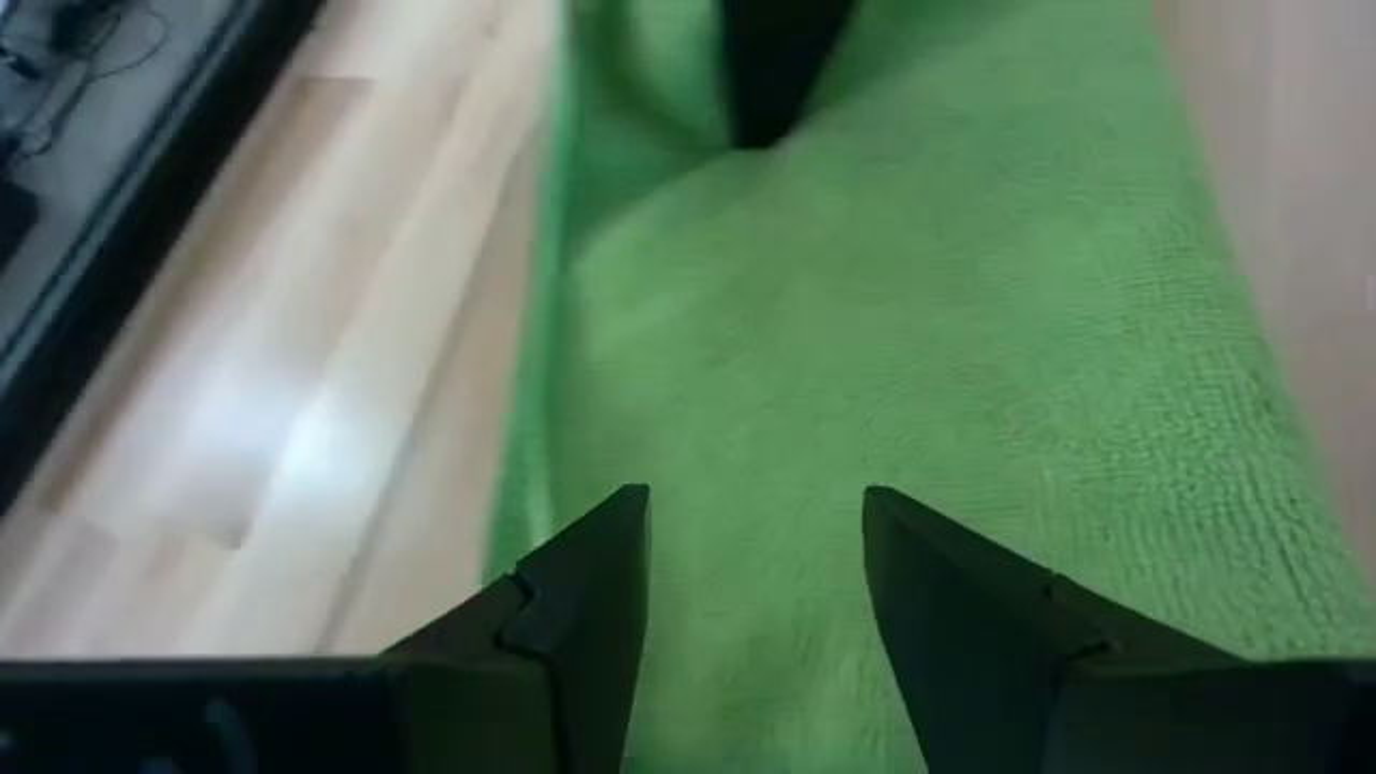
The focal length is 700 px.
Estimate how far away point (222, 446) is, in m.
0.20
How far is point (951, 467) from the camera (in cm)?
14.0
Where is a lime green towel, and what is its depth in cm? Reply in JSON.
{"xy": [914, 302], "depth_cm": 15.4}
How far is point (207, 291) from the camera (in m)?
0.23
